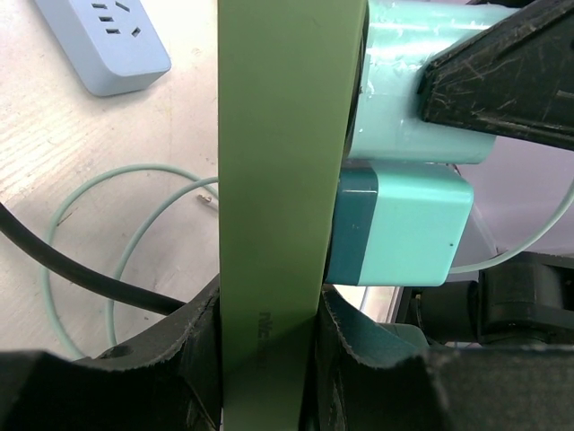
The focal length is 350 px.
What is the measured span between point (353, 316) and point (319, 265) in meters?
0.02

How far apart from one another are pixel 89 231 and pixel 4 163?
0.05 metres

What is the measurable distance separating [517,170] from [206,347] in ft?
1.96

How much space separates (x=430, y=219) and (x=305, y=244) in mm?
41

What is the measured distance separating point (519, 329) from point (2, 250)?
0.35m

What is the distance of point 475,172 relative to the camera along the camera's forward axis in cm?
57.6

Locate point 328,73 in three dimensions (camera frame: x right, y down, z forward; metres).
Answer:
(0.008, -0.031, 0.075)

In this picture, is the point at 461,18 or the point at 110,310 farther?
the point at 110,310

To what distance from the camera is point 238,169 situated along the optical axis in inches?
3.28

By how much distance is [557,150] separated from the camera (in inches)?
19.69

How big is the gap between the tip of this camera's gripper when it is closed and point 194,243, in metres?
0.09

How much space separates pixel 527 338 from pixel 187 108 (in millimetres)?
321

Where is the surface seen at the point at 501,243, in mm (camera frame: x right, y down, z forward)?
(395, 48, 655)

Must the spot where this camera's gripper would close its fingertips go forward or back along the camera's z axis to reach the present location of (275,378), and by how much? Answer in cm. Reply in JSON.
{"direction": "back", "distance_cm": 3.7}

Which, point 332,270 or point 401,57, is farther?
point 332,270

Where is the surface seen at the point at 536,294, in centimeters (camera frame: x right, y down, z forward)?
(20.3, 6.3, 28.8)

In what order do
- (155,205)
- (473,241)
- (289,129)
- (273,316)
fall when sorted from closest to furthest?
(289,129)
(273,316)
(155,205)
(473,241)

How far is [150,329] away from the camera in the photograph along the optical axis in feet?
0.29

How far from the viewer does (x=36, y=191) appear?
165 millimetres

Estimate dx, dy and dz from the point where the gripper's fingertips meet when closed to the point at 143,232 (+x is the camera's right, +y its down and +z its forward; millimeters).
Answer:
(-77, -17, 50)

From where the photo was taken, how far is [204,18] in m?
0.26

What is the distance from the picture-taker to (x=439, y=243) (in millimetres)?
110

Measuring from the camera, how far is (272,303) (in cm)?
10.0

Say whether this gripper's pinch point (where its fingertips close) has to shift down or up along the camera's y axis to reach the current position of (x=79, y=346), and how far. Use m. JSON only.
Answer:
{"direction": "down", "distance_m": 0.037}

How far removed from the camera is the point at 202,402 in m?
0.09

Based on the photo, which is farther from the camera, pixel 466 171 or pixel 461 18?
pixel 466 171

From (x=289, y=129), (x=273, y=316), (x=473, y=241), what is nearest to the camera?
(x=289, y=129)
